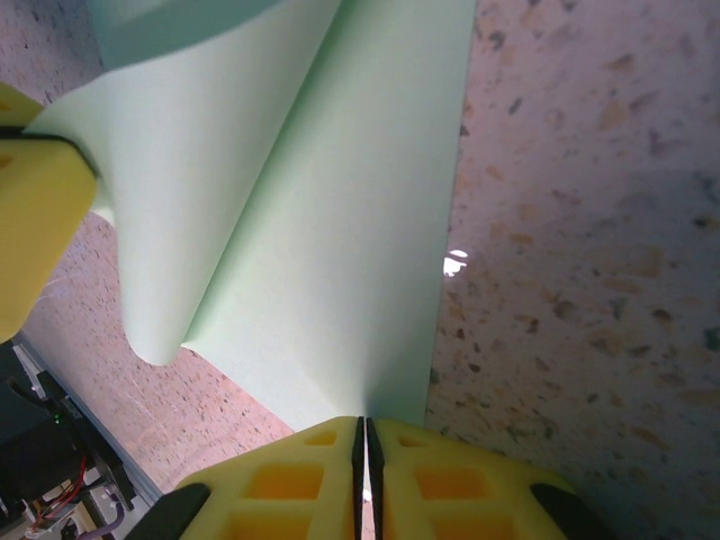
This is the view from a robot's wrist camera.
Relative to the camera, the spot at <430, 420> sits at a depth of 8 cm.
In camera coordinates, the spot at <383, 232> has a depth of 7 cm.
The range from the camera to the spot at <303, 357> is 10 cm.
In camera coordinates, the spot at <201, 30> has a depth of 8 cm.
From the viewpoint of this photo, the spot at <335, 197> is 7 cm away.
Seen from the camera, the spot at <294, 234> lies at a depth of 8 cm.
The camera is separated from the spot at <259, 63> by 7 cm.
